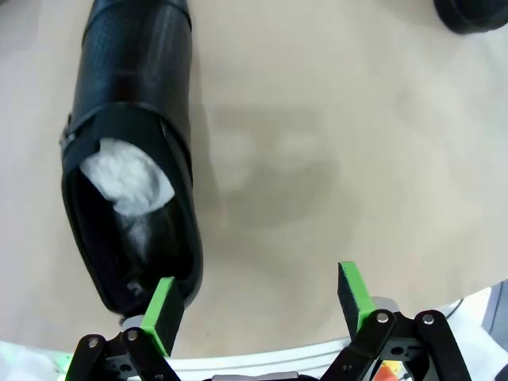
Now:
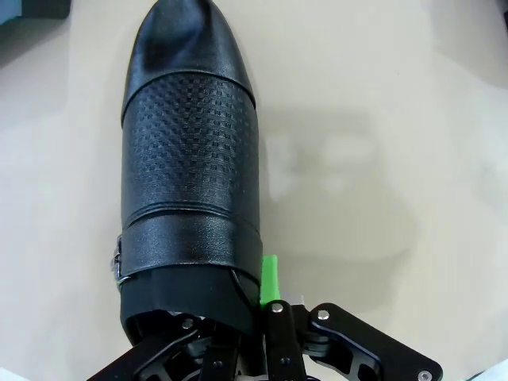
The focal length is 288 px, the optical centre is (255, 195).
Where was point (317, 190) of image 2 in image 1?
[244, 100]
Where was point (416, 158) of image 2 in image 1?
[334, 77]
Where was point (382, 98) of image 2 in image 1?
[302, 28]
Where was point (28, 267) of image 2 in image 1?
out of view
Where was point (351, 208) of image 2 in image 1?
[275, 117]
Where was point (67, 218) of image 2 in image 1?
[27, 139]
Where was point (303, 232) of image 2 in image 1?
[232, 137]
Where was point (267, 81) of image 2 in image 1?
[205, 15]
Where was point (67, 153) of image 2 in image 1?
[34, 81]
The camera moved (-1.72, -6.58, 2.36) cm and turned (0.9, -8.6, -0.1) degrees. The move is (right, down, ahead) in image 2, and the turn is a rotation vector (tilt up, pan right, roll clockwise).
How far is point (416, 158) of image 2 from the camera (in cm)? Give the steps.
In image 1: (334, 77)
Lens distortion: too large to triangulate
Depth by eye ≈ 18.0 cm
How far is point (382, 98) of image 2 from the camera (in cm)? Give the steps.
In image 1: (302, 28)
Lens distortion: too large to triangulate
Depth by eye ≈ 17.5 cm
